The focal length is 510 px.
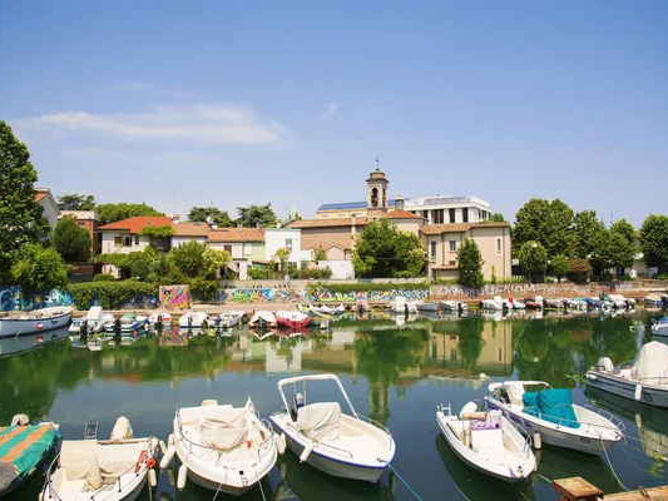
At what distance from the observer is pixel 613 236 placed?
64008 millimetres

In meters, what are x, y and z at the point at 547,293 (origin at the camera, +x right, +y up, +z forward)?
(25.51, -5.19, 60.78)

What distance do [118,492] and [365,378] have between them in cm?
1553

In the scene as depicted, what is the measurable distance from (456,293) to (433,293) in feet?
9.00

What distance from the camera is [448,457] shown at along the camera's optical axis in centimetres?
1500

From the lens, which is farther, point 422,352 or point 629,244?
point 629,244

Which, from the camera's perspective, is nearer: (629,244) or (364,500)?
(364,500)

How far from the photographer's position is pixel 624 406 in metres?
20.0

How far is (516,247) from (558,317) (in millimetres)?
19480

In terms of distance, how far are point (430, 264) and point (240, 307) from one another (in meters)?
24.6

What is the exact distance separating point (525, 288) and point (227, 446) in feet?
176

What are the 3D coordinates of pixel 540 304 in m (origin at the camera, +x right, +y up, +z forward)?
(22.72, -6.00, 55.77)

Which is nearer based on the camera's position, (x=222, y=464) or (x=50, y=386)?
(x=222, y=464)

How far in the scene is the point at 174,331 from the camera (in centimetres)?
4252

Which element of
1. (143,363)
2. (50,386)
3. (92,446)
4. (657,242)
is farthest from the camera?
(657,242)

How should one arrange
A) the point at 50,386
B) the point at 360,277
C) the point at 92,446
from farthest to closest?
1. the point at 360,277
2. the point at 50,386
3. the point at 92,446

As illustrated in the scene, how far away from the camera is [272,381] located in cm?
2476

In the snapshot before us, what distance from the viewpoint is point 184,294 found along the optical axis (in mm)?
49878

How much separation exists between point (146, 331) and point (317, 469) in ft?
105

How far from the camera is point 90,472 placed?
11963mm

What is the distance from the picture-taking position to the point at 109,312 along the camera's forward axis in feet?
153

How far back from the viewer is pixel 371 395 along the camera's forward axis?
22.1 metres

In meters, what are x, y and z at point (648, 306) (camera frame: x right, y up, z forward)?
(36.26, -6.44, 58.40)
